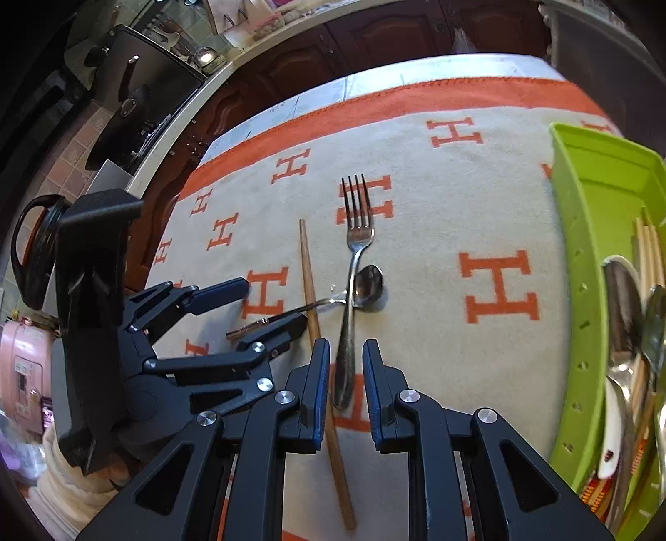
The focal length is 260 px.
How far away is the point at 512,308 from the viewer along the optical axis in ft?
0.405

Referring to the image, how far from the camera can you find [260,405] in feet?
0.243

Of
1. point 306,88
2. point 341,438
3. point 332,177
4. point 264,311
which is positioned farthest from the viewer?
point 306,88

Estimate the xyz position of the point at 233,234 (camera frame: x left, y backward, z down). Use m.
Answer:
(0.120, -0.255, -0.056)

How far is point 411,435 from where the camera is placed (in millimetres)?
68

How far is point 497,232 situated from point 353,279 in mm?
102

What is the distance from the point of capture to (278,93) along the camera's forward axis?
73.3 cm

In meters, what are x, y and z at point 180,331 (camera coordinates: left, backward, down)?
(0.185, -0.243, 0.052)

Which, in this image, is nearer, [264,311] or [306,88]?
[264,311]

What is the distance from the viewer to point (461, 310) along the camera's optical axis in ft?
0.449

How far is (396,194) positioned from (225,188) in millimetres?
248

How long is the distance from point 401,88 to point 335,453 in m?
0.368

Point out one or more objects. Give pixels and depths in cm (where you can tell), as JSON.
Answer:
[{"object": "fork", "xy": [349, 297], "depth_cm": 16.7}, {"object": "cream sleeve", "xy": [71, 479]}, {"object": "single wooden chopstick", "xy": [336, 454], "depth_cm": 13.3}]

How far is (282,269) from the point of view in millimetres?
204

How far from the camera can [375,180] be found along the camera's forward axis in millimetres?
197

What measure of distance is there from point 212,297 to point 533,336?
0.720 ft

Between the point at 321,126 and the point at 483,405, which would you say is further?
the point at 321,126

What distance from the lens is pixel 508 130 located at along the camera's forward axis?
0.160 m
